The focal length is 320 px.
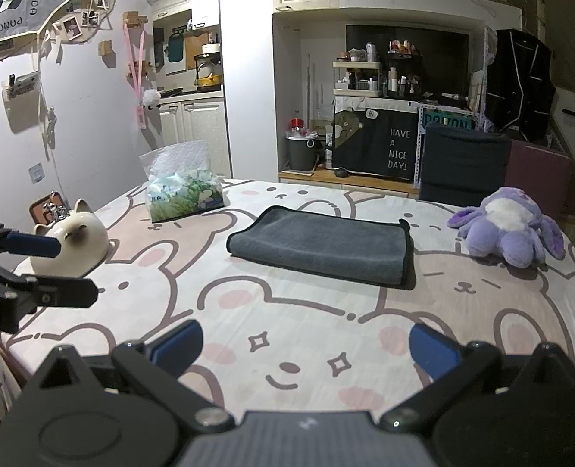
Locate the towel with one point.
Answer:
(323, 245)

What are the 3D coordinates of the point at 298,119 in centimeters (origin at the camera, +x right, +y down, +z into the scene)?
(8.4, -91.9, 248.1)

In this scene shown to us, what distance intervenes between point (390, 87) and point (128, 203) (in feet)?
6.169

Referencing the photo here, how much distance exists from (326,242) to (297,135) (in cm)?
199.9

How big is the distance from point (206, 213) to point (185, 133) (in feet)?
7.380

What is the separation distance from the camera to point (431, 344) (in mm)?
106

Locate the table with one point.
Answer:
(307, 312)

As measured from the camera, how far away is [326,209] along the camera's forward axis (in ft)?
2.292

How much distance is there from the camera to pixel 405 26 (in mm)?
1961

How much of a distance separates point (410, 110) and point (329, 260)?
186.9cm

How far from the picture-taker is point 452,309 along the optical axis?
399 mm

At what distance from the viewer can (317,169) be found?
2.495m

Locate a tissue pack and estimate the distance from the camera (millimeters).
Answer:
[185, 197], 686 millimeters

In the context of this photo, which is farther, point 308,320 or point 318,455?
point 308,320

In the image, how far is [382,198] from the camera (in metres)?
0.740

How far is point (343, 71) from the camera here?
2132mm

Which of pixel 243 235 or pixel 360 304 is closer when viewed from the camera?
pixel 360 304

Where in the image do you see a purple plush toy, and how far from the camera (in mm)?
(508, 228), 464 mm

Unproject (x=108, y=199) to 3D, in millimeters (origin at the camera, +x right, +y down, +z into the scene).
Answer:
(-721, -144, 1146)

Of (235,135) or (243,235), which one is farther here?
(235,135)

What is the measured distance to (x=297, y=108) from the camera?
2.552 metres
